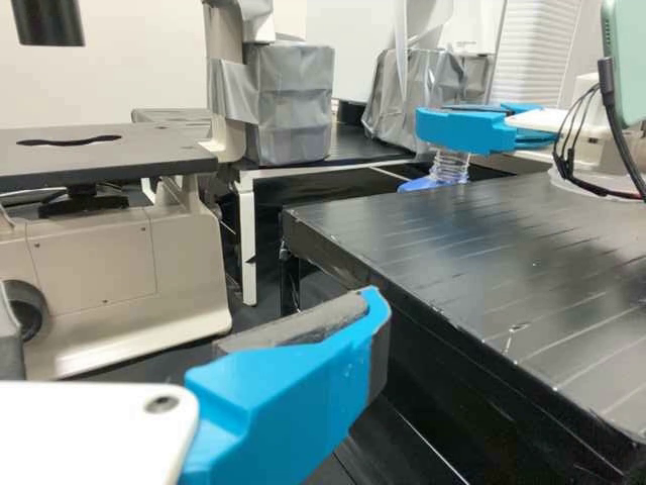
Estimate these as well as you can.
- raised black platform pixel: (505, 263)
